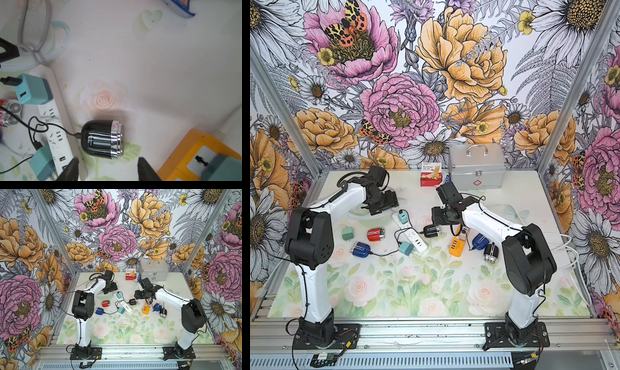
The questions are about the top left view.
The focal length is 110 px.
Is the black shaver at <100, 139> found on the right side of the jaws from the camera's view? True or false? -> False
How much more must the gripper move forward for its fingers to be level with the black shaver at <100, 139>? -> That'd be 2.4 in.
